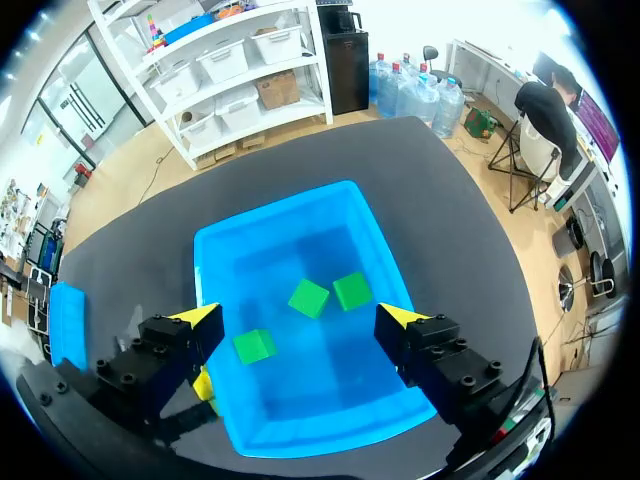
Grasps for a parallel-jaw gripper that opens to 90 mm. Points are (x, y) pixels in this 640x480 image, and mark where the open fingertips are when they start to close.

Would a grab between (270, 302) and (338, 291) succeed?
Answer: No

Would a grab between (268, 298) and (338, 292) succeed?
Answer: No

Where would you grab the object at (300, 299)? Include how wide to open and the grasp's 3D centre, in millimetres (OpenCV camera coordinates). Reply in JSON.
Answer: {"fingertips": [[311, 268], [315, 335]], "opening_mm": 71, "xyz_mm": [6, 69, 209]}

